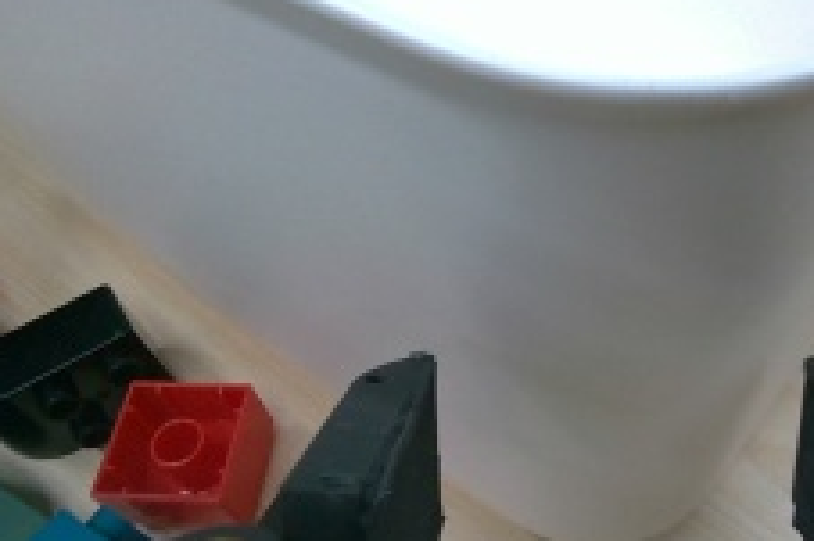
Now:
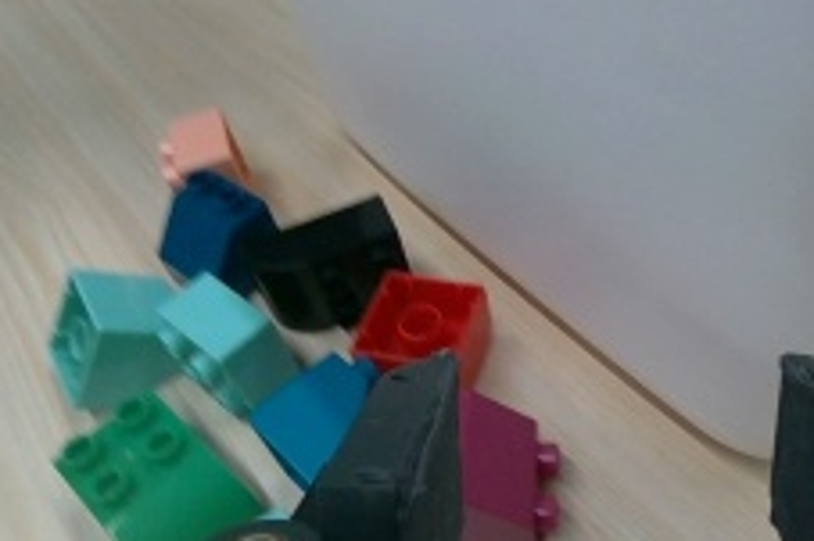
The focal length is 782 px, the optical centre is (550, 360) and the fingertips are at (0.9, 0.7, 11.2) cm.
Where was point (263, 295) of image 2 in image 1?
out of view
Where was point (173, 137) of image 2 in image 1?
out of view
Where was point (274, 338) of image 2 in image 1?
out of view
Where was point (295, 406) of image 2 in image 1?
out of view
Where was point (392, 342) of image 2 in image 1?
[148, 471]
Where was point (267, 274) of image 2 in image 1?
out of view
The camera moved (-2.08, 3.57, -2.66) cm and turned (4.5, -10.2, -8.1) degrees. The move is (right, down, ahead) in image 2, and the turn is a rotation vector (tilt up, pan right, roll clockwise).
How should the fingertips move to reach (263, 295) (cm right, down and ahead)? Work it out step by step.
In image 1: out of view, so can't triangulate
Depth by eye ≈ 24.9 cm
Right of the camera = (x - centre x) · depth / focal length = (263 - 550) · 24.9 / 782 = -9.1 cm
Down from the camera = (y - centre y) · depth / focal length = (295 - 360) · 24.9 / 782 = -2.1 cm
From the fingertips = (right, down, depth) - fingertips = (-9.1, -2.1, 24.9) - (0.9, 0.7, 11.2) = (-10.0, -2.8, 13.7) cm
Would the fingertips close on that exact spot? no
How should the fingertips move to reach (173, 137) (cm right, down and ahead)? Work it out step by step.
In image 1: out of view, so can't triangulate
Depth by eye ≈ 27.6 cm
Right of the camera = (x - centre x) · depth / focal length = (173 - 550) · 27.6 / 782 = -13.3 cm
Down from the camera = (y - centre y) · depth / focal length = (137 - 360) · 27.6 / 782 = -7.9 cm
From the fingertips = (right, down, depth) - fingertips = (-13.3, -7.9, 27.6) - (0.9, 0.7, 11.2) = (-14.2, -8.6, 16.4) cm
Would the fingertips close on that exact spot? no
